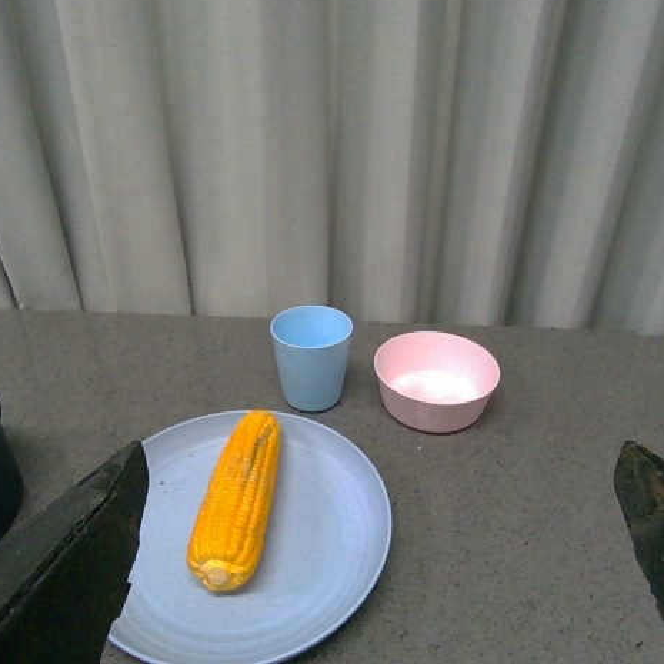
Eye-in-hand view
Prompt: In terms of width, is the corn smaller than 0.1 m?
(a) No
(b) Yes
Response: (b)

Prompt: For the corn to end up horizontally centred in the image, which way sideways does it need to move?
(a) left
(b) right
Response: (b)

